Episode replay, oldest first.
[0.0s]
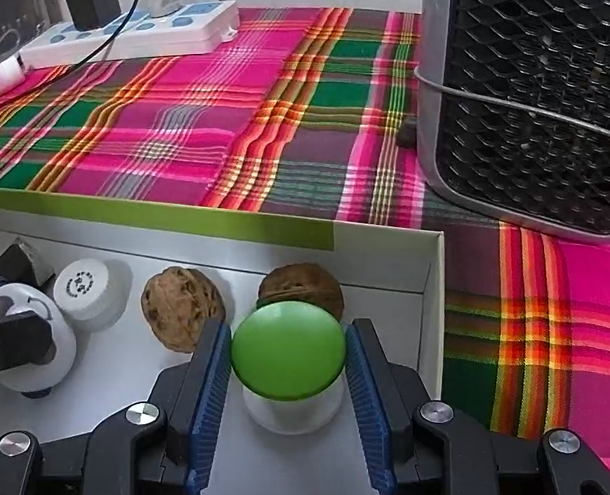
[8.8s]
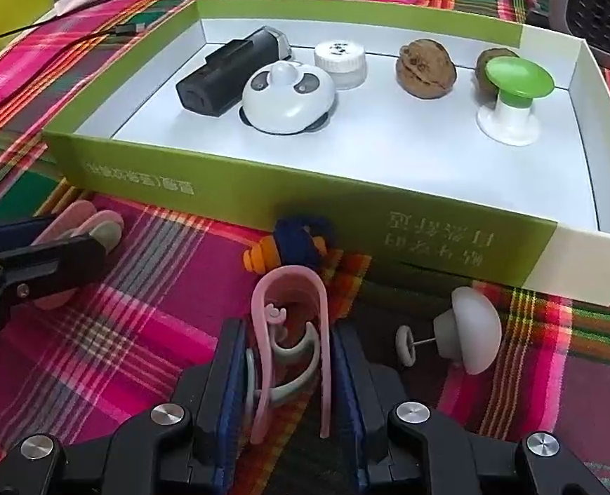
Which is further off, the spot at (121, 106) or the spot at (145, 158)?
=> Between the spot at (121, 106) and the spot at (145, 158), the one lying at greater depth is the spot at (121, 106).
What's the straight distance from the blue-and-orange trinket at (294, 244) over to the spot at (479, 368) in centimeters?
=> The blue-and-orange trinket at (294, 244) and the spot at (479, 368) sit about 6.7 cm from each other.
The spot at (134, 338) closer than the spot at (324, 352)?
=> no
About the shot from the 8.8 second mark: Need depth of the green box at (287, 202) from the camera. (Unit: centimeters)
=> The green box at (287, 202) appears at a camera distance of 14.2 cm.
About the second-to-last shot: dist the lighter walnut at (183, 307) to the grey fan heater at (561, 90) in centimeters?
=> The grey fan heater at (561, 90) lies at a distance from the lighter walnut at (183, 307) of about 15.2 cm.
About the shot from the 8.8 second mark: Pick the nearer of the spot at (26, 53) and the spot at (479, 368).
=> Looking at the spot at (26, 53) and the spot at (479, 368), what sits nearer the lens is the spot at (479, 368).
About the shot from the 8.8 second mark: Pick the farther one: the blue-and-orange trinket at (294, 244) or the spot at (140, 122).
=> Checking the blue-and-orange trinket at (294, 244) against the spot at (140, 122), the farther from the camera turns out to be the spot at (140, 122).
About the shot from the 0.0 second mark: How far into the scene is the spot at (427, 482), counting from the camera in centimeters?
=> The distance between the lens and the spot at (427, 482) is 6.9 cm.
